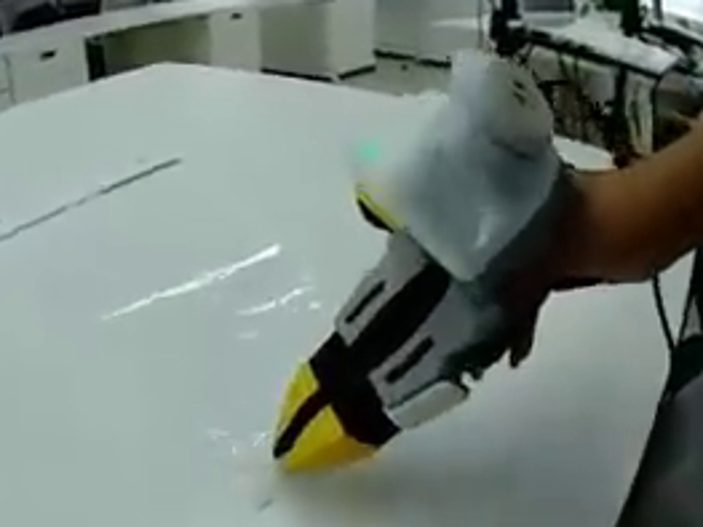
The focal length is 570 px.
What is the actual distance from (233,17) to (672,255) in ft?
10.513

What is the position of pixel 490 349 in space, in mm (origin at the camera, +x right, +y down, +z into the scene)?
(58, 34, 227)

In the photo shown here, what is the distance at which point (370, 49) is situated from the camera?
4.496 metres

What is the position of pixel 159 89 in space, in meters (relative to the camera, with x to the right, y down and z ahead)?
(-0.375, -0.355, 1.051)

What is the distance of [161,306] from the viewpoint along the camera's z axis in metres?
0.408

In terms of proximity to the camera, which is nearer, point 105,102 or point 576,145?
point 576,145

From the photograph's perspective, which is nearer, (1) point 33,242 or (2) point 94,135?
(1) point 33,242

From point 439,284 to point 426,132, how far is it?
89 millimetres

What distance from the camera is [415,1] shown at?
4.661 m

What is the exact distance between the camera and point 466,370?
0.231 m

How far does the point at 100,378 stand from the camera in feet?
1.100

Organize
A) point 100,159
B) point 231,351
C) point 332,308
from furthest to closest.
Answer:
point 100,159, point 332,308, point 231,351

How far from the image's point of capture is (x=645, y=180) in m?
0.217

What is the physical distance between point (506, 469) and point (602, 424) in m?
0.080

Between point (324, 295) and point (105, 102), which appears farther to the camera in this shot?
point (105, 102)

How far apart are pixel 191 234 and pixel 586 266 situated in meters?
0.378

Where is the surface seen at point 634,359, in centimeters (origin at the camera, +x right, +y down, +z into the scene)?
(21.0, 6.5, 37.6)

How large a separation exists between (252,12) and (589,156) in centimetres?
286.2

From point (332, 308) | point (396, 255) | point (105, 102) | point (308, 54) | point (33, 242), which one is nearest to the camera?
point (396, 255)

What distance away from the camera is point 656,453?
302 mm

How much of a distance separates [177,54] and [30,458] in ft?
10.116

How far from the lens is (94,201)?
572mm

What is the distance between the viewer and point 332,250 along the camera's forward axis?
489mm
